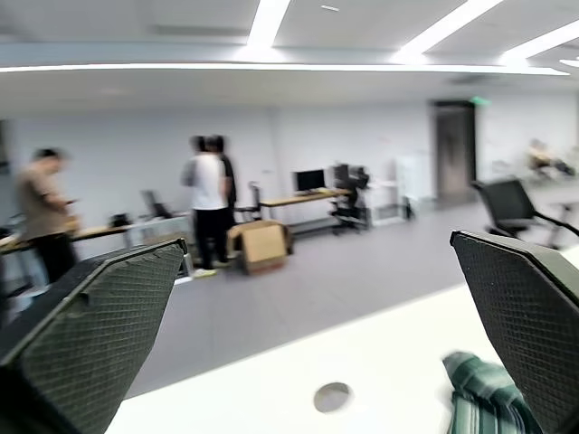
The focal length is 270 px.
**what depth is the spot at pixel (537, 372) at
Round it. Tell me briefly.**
Roughly 6 centimetres from the viewpoint.

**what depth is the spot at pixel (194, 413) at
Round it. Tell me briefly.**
Roughly 36 centimetres from the viewpoint.

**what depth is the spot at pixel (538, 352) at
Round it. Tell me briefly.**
Roughly 6 centimetres from the viewpoint.

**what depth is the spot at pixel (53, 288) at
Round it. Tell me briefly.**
Roughly 6 centimetres from the viewpoint.

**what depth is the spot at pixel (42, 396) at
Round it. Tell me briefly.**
Roughly 5 centimetres from the viewpoint.

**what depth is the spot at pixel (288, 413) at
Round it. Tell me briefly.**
Roughly 34 centimetres from the viewpoint.

